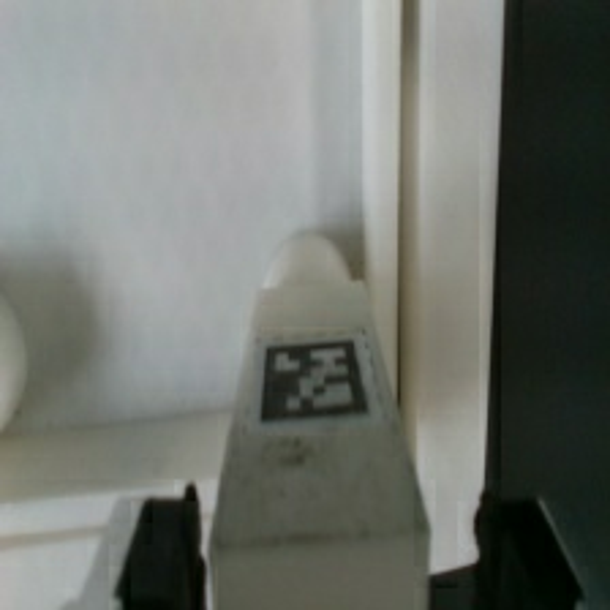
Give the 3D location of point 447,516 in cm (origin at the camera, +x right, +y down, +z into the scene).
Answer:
(4.3, 3.7, 13.2)

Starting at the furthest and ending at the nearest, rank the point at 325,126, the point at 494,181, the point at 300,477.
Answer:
the point at 325,126 > the point at 494,181 > the point at 300,477

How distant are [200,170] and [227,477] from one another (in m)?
0.082

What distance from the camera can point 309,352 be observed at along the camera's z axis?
0.301 ft

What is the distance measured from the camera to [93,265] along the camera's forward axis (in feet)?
0.460

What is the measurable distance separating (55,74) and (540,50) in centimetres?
14.8

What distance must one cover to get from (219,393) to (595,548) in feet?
0.494

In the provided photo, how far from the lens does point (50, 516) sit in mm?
129

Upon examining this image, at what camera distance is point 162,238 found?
0.139 m

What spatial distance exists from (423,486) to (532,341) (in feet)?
0.180

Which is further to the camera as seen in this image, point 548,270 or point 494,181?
point 548,270

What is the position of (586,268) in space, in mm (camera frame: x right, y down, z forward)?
(95, -6, 148)

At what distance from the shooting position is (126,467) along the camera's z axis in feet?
0.440

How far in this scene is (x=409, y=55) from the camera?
0.356ft

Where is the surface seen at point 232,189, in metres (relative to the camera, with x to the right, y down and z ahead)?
(-0.024, -0.020, 0.137)

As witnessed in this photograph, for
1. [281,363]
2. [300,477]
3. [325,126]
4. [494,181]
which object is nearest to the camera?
[300,477]

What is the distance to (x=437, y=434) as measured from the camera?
127mm

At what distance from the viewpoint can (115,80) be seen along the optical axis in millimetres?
130

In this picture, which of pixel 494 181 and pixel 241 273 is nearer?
pixel 494 181

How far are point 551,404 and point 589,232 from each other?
37 millimetres

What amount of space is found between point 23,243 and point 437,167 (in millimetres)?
128

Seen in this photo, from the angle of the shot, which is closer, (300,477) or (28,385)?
(300,477)

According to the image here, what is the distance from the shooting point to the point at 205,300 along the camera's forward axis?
0.143m
